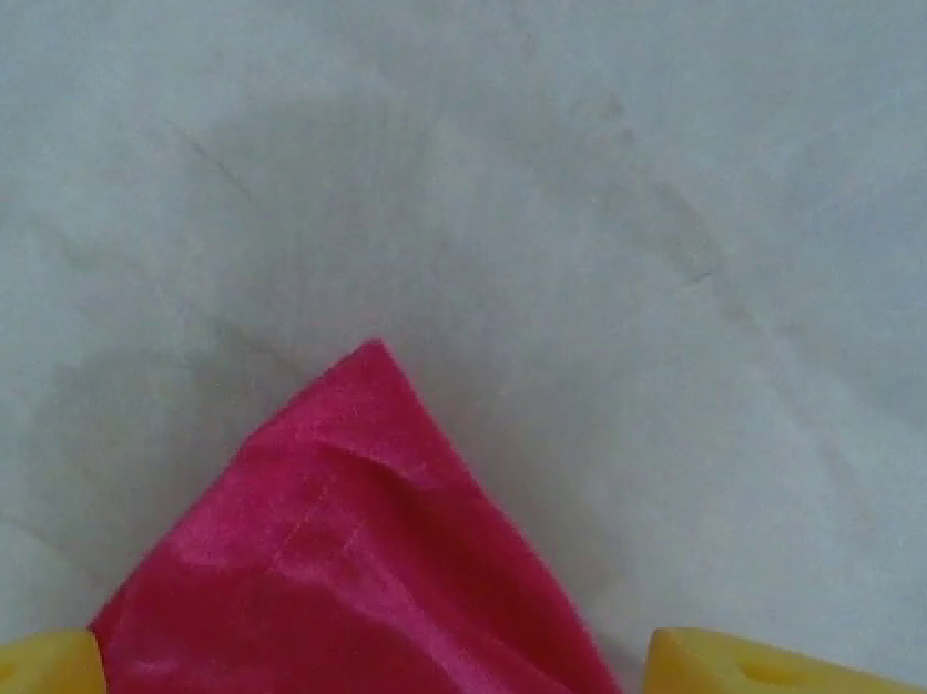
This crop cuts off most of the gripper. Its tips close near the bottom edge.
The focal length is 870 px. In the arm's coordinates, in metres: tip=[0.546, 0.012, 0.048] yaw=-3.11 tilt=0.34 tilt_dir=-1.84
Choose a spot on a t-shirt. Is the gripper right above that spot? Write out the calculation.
T-shirt: at (333, 544)
Going straight down, the gripper lands at: (358, 607)
Error right in the image ≈ -0.003 m
Error up in the image ≈ 0.008 m
Image right, in the arm's axes = (cos(yaw), sin(yaw)) = (cos(-3.11), sin(-3.11)) = (-1.000, -0.032)
Image up, in the arm's axes = (-sin(yaw), cos(yaw)) = (0.032, -1.000)
Move = error right × image right + error up × image up = -0.003 × (-1.000, -0.032) + 0.008 × (0.032, -1.000) = (0.003, -0.008) m
New position = tip + move = (0.546, 0.012) + (0.003, -0.008) = (0.549, 0.004) m
Distance to move = √(0.003² + (-0.008)²) = 0.009 m
Lined up (within 0.02 m)? 0.009 < 0.02, so yes
